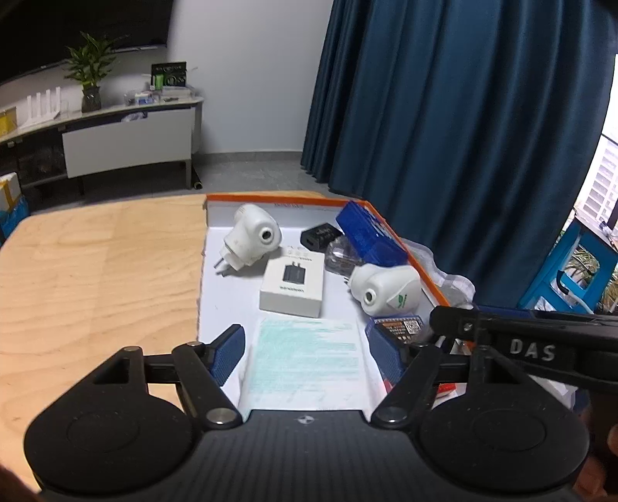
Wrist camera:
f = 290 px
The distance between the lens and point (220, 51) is 1.189 m.
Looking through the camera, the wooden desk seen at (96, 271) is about 0.266 m away.
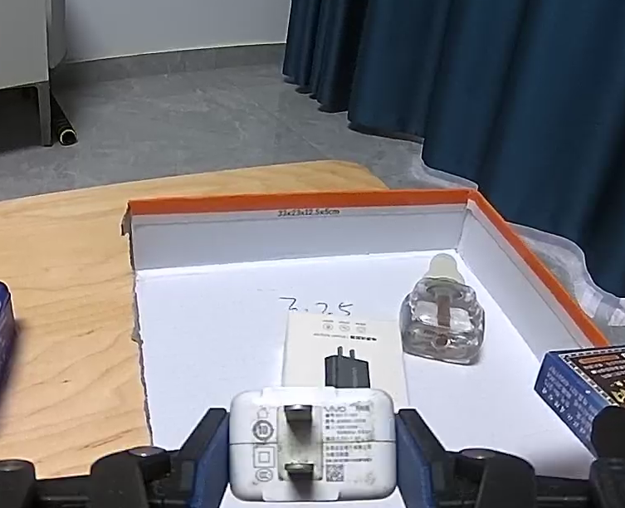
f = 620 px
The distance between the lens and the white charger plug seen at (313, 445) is 0.135 m.
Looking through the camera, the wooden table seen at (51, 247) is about 0.380 m away.
